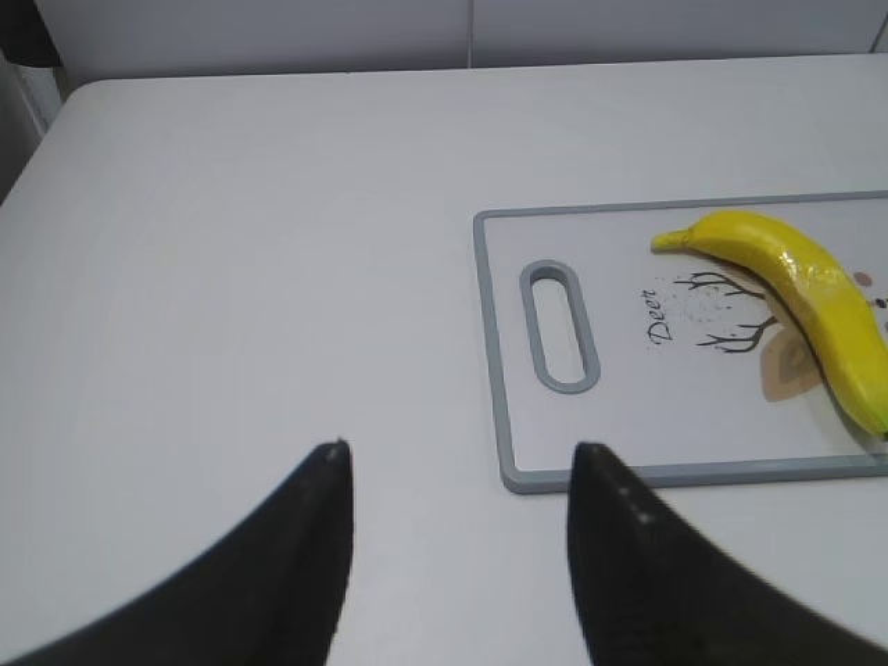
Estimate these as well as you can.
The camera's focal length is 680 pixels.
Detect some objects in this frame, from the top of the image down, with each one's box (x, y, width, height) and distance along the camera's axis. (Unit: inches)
1. white cutting board: [476, 194, 412, 299]; 16.4 in
2. yellow banana: [652, 211, 236, 225]; 16.0 in

